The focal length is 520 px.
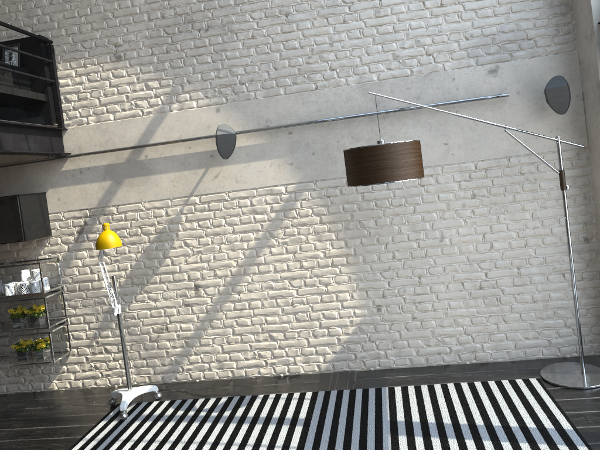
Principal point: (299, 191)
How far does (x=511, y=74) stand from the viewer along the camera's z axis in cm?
429

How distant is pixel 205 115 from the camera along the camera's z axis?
4694mm

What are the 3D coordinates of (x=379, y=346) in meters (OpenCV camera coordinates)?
(0.70, 1.37, 4.57)

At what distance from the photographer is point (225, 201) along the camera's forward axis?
4.71m

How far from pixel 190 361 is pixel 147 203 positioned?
5.01ft

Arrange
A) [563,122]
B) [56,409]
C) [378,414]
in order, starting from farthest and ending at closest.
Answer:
[56,409] > [563,122] > [378,414]

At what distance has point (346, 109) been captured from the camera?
4504mm

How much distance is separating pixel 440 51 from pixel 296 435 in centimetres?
321

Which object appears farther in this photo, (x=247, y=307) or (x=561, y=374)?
(x=247, y=307)

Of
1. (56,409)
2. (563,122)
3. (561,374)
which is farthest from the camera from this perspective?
(56,409)

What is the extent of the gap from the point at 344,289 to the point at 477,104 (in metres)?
1.95

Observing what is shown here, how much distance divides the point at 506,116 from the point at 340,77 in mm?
1432

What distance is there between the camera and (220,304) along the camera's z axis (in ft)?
15.6

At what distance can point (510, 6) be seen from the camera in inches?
168

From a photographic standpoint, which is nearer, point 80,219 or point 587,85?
point 587,85

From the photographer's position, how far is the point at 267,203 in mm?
4654

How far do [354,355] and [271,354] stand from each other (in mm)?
750

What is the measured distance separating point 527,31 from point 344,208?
2095mm

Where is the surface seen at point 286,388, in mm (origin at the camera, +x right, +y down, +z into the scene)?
(-117, 1683, 4419)

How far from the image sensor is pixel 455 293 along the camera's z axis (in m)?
4.45

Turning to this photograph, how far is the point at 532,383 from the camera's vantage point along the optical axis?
3915 mm

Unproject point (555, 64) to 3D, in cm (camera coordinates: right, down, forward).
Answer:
(209, -103, 424)

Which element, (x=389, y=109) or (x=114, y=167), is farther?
(x=114, y=167)
